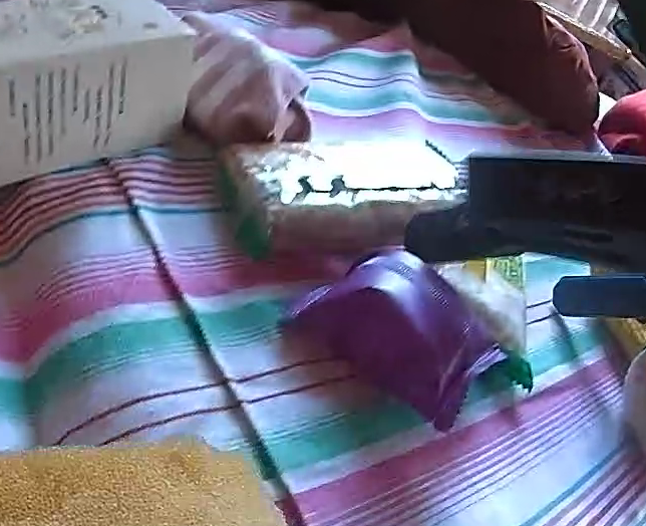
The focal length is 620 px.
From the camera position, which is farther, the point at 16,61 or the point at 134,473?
the point at 16,61

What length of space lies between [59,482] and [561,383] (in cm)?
21.8

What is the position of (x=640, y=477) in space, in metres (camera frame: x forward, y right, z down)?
(0.233, 0.145, 0.080)

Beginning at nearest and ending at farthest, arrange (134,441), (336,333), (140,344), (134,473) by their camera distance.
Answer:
(134,473) < (134,441) < (140,344) < (336,333)

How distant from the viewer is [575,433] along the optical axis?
232 mm

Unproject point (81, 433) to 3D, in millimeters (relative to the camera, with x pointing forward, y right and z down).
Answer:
(145, -61, 44)

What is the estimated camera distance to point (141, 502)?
10.1 centimetres

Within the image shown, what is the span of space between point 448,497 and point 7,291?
0.152 metres

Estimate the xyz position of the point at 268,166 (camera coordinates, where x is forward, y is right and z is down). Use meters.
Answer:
(0.231, -0.019, -0.036)

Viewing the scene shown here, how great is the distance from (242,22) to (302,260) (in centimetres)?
22.5

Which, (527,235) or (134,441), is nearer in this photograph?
(134,441)

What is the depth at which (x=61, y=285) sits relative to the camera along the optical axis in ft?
0.571

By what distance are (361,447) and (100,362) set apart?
0.079m

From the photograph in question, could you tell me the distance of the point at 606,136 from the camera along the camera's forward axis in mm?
525

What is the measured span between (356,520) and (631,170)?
12.3 centimetres

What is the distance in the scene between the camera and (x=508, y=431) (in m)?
0.214

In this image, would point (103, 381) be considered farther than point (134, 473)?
Yes

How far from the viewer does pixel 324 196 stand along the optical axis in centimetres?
22.6

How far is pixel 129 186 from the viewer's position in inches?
8.33

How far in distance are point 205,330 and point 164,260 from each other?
0.096ft

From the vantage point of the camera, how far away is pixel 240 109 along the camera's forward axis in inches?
9.49

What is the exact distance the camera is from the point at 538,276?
0.311 meters

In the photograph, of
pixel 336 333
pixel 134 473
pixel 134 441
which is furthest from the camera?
pixel 336 333
